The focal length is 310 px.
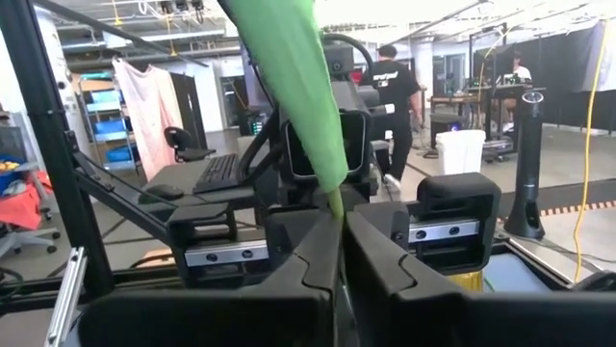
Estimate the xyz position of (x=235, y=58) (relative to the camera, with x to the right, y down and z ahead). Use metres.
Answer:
(-1.115, -1.704, 4.504)

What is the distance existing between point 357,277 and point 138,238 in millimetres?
3250

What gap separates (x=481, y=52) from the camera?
441.4 cm

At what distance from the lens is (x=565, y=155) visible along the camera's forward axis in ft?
13.206

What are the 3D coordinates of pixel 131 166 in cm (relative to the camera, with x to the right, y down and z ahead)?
(-251.2, -13.3, 429.5)

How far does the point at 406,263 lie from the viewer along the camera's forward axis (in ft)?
0.227

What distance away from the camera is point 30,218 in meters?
2.588

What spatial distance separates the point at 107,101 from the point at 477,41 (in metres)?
5.318

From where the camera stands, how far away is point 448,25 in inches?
181.18

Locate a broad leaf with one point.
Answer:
(310,125)

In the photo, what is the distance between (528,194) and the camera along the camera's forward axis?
229.1cm

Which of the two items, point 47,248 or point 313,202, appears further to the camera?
point 47,248

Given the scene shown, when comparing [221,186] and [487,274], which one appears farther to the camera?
[221,186]

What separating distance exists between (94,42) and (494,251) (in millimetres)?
5272

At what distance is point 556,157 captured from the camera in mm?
3978

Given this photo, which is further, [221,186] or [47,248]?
[47,248]

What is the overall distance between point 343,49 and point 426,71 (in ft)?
16.635

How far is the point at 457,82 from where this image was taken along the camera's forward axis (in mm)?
4717
